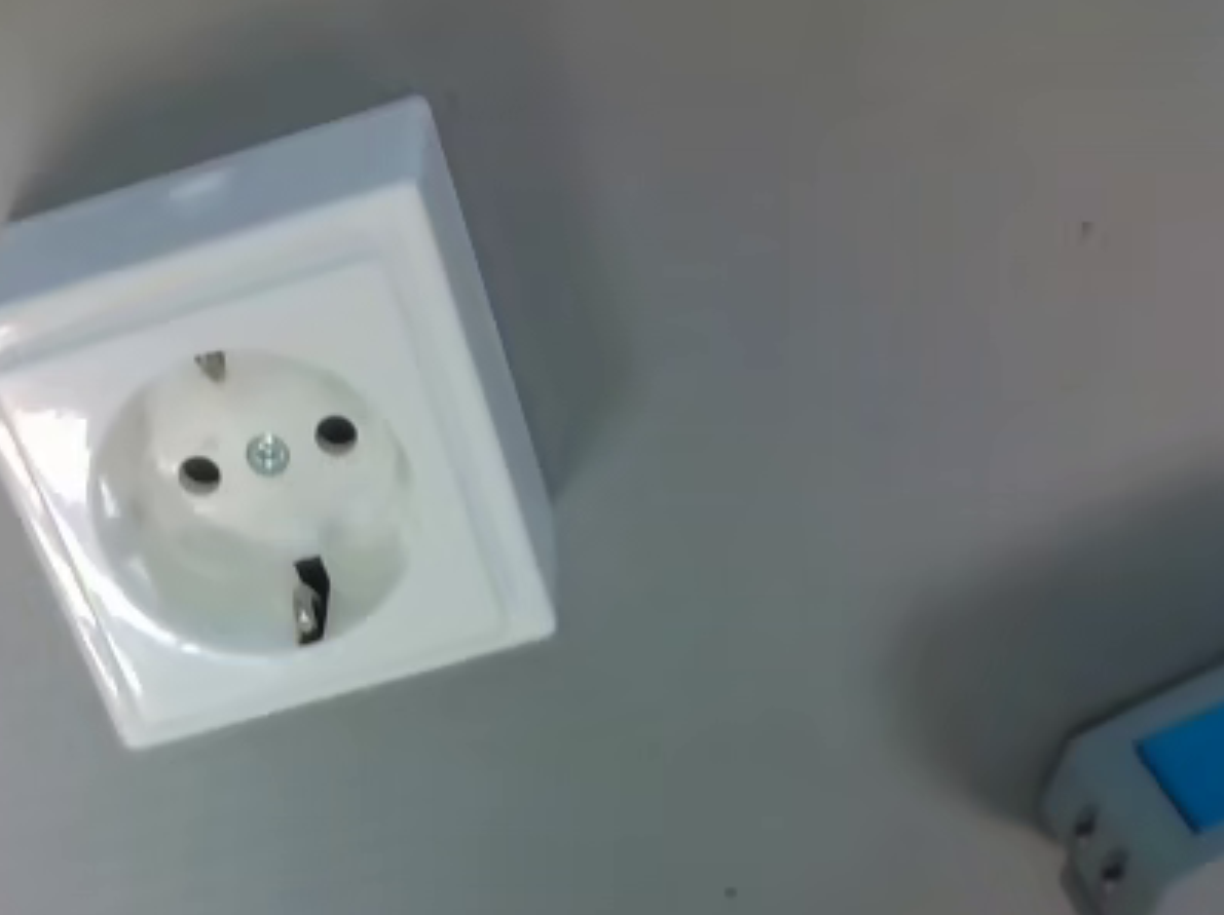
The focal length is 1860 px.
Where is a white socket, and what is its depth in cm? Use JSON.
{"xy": [229, 368], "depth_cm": 23.4}
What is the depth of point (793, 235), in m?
0.265
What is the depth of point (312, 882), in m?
0.317
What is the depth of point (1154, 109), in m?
0.258
